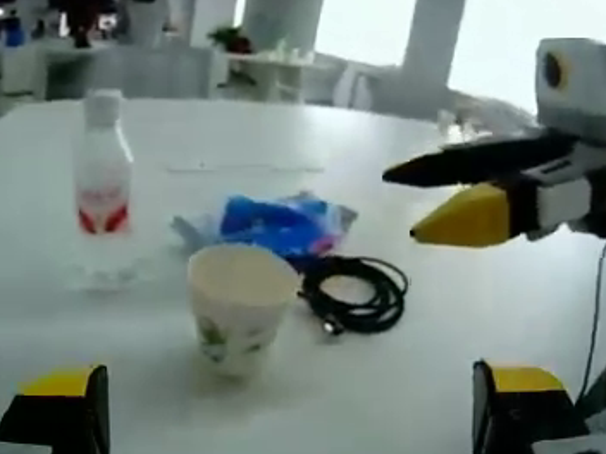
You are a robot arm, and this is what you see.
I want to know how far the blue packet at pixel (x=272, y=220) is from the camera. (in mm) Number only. 412
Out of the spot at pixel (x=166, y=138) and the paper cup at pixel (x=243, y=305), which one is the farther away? spot at pixel (x=166, y=138)
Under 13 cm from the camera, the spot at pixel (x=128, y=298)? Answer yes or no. No.
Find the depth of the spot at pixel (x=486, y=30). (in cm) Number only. 227
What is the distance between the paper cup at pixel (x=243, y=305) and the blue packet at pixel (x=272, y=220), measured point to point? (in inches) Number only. 8
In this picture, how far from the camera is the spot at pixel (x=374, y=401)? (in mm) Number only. 259
